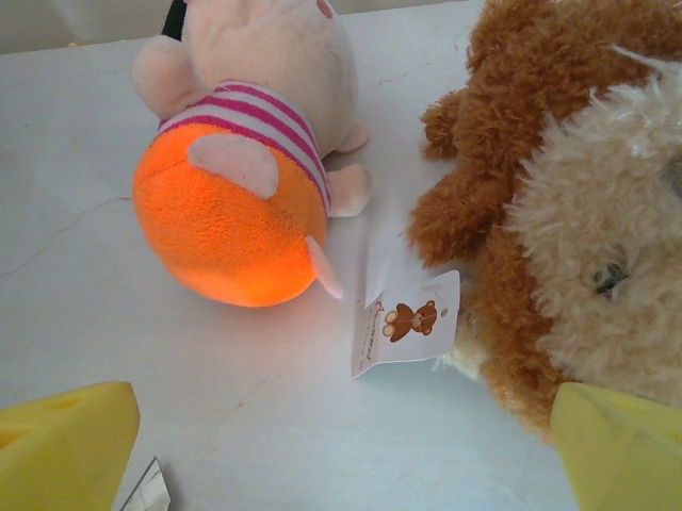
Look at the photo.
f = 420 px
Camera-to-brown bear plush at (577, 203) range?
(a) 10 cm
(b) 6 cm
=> (a)
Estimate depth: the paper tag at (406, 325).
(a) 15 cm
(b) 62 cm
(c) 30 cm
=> (a)
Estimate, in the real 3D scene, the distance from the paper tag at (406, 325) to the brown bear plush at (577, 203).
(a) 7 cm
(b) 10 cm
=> (a)
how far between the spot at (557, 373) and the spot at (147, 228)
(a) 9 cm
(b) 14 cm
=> (b)
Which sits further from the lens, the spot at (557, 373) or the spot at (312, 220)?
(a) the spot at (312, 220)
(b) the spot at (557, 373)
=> (a)
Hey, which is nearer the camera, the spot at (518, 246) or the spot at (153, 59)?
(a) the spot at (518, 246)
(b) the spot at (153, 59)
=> (a)
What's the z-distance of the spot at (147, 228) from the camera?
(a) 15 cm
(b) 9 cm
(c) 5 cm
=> (a)
